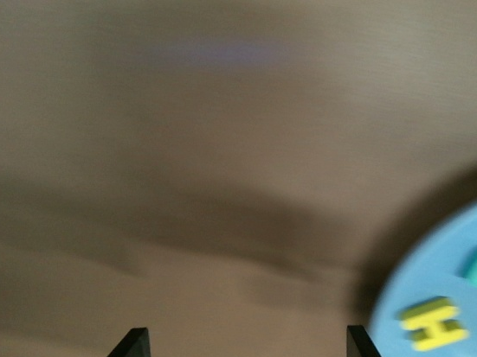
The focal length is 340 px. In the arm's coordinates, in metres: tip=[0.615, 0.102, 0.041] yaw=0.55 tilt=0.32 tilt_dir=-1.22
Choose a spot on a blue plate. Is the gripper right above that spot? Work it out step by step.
Blue plate: pixel (460, 311)
Where the gripper would land: (257, 277)
Offset right in the image ≈ 0.125 m
Offset up in the image ≈ -0.020 m
Image right, in the arm's axes = (cos(yaw), sin(yaw)) = (cos(0.55), sin(0.55)) = (0.853, 0.523)
Image up, in the arm's axes = (-sin(yaw), cos(yaw)) = (-0.523, 0.853)
Move = offset right × image right + offset up × image up = 0.125 × (0.853, 0.523) + (-0.020) × (-0.523, 0.853) = (0.117, 0.048) m
New position = tip + move = (0.615, 0.102) + (0.117, 0.048) = (0.732, 0.150) m
Distance to move = √(0.117² + 0.048²) = 0.126 m
Lined up (within 0.02 m)? 0.126 ≥ 0.02, so no
